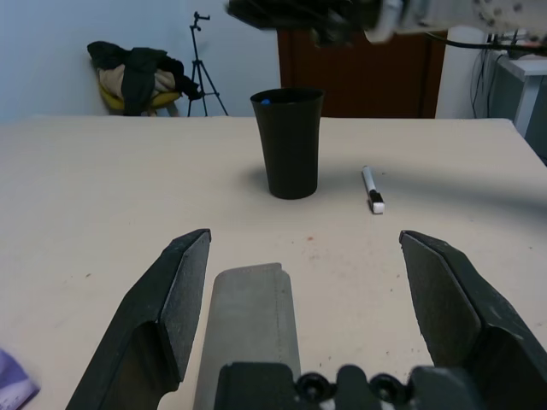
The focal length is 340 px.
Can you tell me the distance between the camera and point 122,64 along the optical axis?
148.6 centimetres

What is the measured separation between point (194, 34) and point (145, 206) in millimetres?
2060

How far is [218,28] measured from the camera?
207.2 centimetres

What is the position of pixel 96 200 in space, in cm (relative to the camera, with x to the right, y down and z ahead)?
(-23.7, -0.6, 44.2)

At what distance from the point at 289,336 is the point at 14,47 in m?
1.592

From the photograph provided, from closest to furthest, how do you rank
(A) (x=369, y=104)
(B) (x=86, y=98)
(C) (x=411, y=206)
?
(C) (x=411, y=206) < (B) (x=86, y=98) < (A) (x=369, y=104)

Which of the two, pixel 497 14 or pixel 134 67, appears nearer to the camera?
pixel 497 14

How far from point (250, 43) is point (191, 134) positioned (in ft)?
5.418

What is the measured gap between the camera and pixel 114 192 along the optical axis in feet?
1.502

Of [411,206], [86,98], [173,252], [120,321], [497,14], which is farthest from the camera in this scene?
[86,98]

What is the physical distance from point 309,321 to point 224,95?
7.305 ft

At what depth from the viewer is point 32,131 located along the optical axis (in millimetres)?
813

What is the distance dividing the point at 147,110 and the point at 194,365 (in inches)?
64.01

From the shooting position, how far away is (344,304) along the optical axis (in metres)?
0.249

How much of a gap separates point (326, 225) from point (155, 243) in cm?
17.6

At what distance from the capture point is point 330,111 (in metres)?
2.031

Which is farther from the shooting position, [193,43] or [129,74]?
[193,43]

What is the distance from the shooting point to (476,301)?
0.078 meters

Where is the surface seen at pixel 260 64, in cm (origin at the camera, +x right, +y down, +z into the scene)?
(-8.9, -89.2, 212.0)

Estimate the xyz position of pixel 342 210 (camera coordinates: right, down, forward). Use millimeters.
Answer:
(74, 6, 364)

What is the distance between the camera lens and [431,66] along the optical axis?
174.8 centimetres

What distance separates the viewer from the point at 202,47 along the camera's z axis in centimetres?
214.3

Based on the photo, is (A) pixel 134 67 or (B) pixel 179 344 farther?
(A) pixel 134 67
